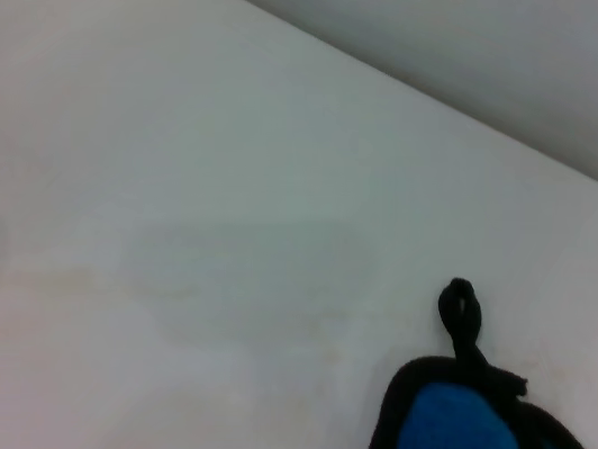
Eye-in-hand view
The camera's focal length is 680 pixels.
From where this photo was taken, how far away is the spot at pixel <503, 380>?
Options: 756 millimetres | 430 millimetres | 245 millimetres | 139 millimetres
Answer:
245 millimetres
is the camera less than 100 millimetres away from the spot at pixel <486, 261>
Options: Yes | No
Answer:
No
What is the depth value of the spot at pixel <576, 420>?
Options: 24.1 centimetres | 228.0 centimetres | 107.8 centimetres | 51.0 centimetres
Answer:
24.1 centimetres
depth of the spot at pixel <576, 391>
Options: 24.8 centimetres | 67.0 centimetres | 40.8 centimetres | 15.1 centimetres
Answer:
24.8 centimetres
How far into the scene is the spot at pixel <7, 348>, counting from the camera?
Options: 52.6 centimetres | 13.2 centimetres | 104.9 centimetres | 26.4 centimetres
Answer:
26.4 centimetres
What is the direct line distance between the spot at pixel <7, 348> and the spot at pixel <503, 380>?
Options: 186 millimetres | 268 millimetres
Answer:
186 millimetres
